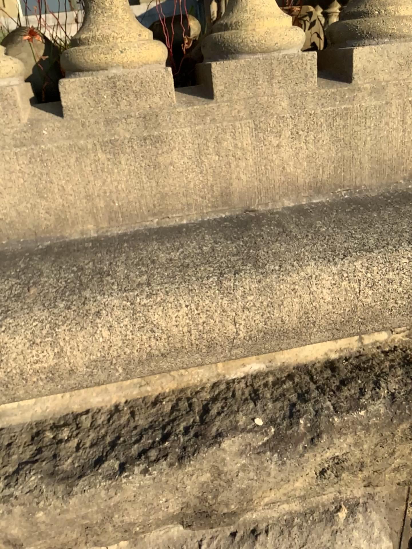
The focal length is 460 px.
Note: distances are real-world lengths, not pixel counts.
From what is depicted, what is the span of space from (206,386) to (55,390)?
0.29m

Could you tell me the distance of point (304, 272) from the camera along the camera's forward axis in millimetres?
688

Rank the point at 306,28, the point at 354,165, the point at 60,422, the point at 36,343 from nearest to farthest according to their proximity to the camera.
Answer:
the point at 36,343, the point at 60,422, the point at 354,165, the point at 306,28

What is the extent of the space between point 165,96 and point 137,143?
0.09m

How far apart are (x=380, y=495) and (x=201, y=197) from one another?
82cm

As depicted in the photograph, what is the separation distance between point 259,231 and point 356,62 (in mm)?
360

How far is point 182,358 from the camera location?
2.20 feet

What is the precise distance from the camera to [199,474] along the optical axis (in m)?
0.76

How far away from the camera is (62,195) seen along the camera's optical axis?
79cm

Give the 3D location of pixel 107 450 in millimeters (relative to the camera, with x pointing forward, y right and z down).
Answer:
(739, -157, 292)

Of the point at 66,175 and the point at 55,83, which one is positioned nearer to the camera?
the point at 66,175

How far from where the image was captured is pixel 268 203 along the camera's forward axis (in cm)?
88

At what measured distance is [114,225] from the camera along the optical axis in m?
0.84

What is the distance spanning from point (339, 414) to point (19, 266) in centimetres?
59

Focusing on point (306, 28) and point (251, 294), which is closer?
point (251, 294)

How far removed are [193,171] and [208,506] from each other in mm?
600

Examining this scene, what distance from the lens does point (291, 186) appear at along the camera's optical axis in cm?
87

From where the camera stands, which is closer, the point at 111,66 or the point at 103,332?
the point at 103,332

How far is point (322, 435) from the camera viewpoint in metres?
0.77

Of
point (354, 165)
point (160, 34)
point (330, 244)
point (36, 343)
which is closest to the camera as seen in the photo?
point (36, 343)

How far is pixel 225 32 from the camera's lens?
2.64 feet

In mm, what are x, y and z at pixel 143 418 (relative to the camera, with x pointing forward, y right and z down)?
(792, -105, 258)

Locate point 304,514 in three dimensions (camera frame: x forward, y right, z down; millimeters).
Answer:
(1054, 228, 564)
